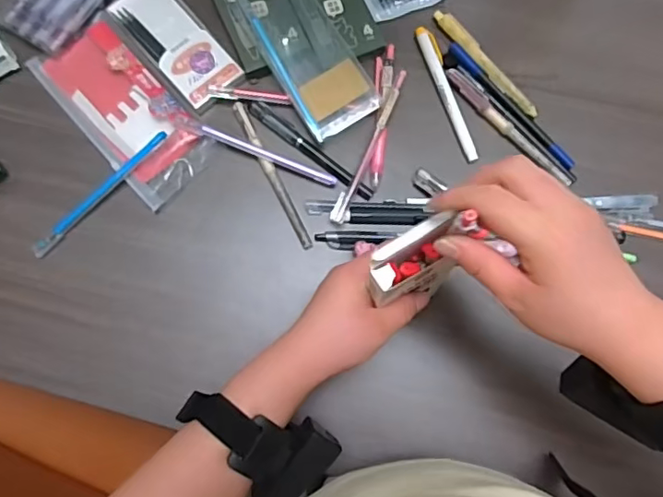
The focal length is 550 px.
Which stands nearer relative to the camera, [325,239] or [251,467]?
[251,467]

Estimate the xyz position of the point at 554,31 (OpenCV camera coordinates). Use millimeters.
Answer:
(223, -217, 551)

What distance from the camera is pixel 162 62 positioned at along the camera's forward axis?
518 mm

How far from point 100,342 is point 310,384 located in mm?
219

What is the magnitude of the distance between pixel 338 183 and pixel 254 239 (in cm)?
9.2

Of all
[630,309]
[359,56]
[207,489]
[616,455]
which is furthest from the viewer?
[359,56]

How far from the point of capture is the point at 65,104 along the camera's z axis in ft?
1.682

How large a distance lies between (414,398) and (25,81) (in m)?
0.459

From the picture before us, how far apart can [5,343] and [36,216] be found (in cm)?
11.3

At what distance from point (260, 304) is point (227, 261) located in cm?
5.0

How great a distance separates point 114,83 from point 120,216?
5.14 inches

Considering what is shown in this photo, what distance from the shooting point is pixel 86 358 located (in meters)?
0.475

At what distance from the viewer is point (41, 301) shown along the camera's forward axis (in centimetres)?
48.7

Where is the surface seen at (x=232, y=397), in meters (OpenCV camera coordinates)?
(-0.063, 0.095, 0.355)

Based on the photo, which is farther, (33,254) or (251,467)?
(33,254)

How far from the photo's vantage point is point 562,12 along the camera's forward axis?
0.557 meters

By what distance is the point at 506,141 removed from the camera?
1.676 feet

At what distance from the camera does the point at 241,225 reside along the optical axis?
50.1cm

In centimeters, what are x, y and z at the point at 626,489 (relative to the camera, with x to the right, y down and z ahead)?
(24.4, 19.9, 45.8)

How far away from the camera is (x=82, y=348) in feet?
1.565

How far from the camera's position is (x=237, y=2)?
20.27 inches

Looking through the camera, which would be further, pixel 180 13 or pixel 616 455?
pixel 180 13

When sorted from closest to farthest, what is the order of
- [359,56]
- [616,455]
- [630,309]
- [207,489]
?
[630,309]
[207,489]
[616,455]
[359,56]
